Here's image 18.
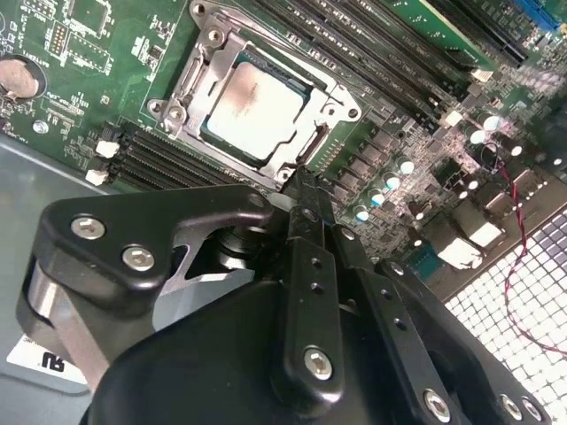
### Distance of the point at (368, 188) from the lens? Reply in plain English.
Estimated at 0.222 meters.

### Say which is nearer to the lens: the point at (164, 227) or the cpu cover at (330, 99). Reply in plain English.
The point at (164, 227), I think.

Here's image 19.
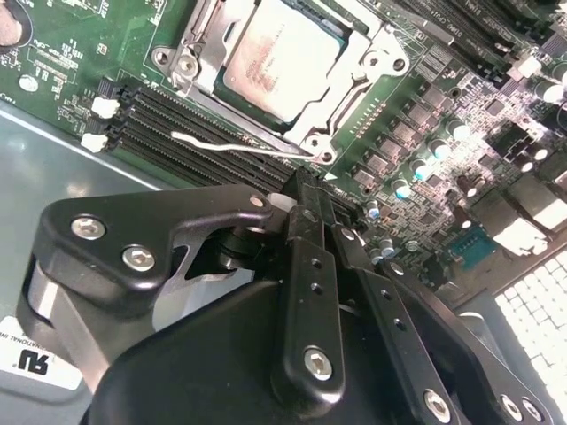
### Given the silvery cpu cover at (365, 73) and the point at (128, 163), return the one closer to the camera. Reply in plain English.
It's the silvery cpu cover at (365, 73).

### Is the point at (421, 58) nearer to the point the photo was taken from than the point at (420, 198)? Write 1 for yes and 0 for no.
1

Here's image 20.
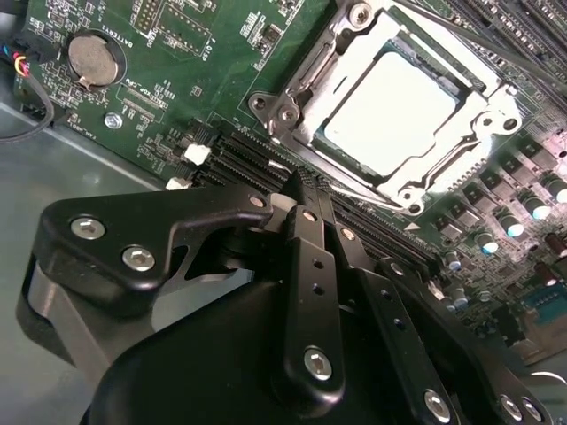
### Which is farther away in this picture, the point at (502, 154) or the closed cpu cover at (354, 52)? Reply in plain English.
The point at (502, 154), by depth.

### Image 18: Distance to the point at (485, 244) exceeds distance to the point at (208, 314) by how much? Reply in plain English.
The point at (485, 244) is 0.141 meters farther back.

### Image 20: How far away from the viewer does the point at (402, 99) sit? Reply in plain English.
The point at (402, 99) sits about 0.141 meters away.

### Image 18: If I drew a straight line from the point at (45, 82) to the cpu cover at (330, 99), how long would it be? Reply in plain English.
roughly 0.153 meters

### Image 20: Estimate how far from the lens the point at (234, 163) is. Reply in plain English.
Around 0.168 meters.

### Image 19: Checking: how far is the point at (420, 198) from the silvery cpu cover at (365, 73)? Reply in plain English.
Around 0.082 meters.

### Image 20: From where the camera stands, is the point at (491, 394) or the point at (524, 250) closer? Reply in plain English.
That's the point at (491, 394).

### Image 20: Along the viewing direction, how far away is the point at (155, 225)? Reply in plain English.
I'd say 0.080 meters.

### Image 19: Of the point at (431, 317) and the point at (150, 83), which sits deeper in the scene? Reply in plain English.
The point at (150, 83) is further away.

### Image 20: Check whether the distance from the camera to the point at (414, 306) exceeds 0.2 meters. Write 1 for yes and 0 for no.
0

